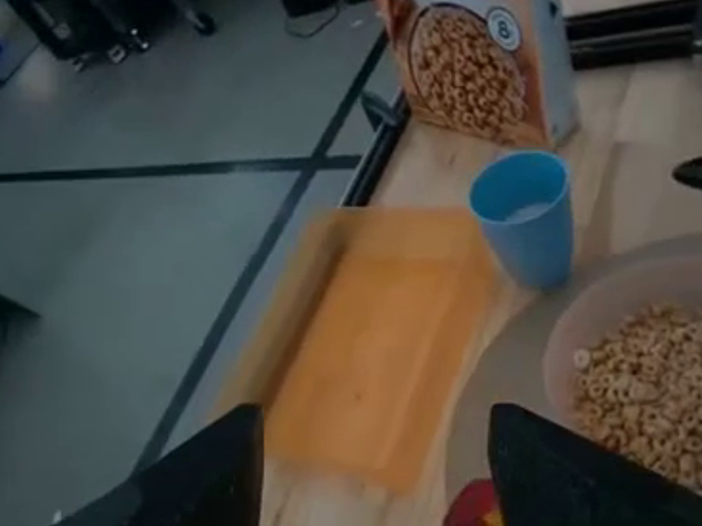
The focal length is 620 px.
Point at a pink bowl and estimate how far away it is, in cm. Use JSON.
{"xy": [693, 282], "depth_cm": 43.3}
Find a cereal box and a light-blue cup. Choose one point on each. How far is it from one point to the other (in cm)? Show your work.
Cereal box: at (475, 27), depth ≈ 58.2 cm
Light-blue cup: at (519, 190), depth ≈ 52.2 cm
Gap in the image plane ≈ 16.9 cm
Depth gap = 58.2 - 52.2 = 6.0 cm
Distance = sqrt(gap in the image plane^2 + depth gap^2) = sqrt(16.9^2 + 6.0^2) = 17.9 cm
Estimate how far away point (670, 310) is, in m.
0.447
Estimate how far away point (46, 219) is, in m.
3.058
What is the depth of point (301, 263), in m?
0.634
